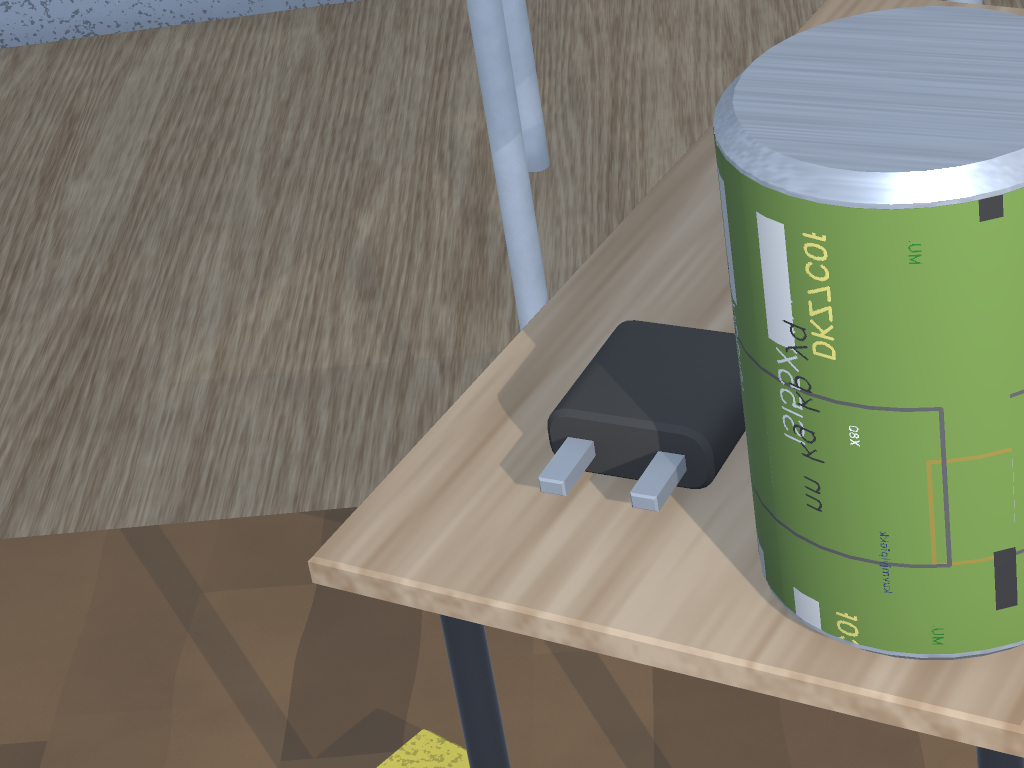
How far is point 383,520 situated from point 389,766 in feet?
0.83

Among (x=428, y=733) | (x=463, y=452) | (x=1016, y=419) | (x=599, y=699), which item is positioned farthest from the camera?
(x=599, y=699)

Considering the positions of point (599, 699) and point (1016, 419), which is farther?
point (599, 699)

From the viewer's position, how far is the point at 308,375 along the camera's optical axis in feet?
7.24

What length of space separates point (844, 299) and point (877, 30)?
0.06 m

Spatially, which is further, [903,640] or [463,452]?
[463,452]

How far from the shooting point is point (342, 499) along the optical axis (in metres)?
2.04

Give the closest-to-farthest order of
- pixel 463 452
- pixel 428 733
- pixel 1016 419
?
pixel 1016 419, pixel 463 452, pixel 428 733

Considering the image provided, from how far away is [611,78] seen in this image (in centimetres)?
261.6

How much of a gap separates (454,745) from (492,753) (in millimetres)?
202

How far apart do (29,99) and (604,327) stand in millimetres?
2265

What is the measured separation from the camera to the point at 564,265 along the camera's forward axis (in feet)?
7.56

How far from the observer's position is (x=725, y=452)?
54.4 centimetres

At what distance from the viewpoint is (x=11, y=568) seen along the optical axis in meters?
0.97

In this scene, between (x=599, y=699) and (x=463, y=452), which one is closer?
(x=463, y=452)

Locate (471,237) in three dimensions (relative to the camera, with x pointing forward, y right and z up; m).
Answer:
(2.373, -0.039, 0.141)

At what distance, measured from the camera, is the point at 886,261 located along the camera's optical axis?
43.3 centimetres

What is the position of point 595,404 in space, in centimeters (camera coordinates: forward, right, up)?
(54.8, 1.9, -0.5)

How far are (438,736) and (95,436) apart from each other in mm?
1417

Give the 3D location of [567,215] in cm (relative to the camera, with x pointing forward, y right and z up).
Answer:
(238.3, 5.4, 16.3)

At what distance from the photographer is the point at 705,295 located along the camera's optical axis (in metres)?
0.61

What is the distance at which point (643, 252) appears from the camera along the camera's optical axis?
2.080ft

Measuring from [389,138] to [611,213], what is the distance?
0.31 m
